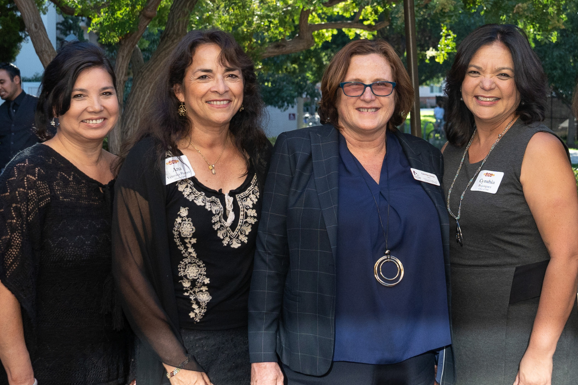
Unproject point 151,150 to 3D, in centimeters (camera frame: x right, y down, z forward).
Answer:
(-44, -14, 238)

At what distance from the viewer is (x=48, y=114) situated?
2512 mm

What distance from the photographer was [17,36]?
43.8ft

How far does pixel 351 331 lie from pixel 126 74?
1091 centimetres

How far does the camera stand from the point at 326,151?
7.84 feet

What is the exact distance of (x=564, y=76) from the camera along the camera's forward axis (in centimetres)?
2707

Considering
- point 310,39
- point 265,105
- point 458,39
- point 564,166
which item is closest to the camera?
point 564,166

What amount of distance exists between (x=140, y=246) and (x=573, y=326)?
148 cm

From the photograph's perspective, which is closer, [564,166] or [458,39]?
[564,166]

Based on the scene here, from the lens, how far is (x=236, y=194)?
243 centimetres

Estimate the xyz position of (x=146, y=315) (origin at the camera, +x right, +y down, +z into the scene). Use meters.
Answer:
(-0.44, 0.38, 2.30)

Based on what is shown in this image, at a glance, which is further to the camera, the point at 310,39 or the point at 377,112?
the point at 310,39

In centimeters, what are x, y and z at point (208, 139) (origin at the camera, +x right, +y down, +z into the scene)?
(-27, -18, 248)

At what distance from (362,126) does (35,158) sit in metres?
1.08

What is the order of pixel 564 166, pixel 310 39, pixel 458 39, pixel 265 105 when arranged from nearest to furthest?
pixel 564 166 < pixel 265 105 < pixel 310 39 < pixel 458 39

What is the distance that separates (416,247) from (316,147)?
0.47 m

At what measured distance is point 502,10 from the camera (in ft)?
25.9

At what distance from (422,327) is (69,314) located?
1.16m

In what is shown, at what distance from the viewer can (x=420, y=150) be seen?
2.49m

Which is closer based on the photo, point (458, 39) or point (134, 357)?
point (134, 357)

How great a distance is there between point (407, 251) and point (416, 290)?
13 cm

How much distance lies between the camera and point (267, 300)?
7.69ft

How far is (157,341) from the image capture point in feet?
7.61
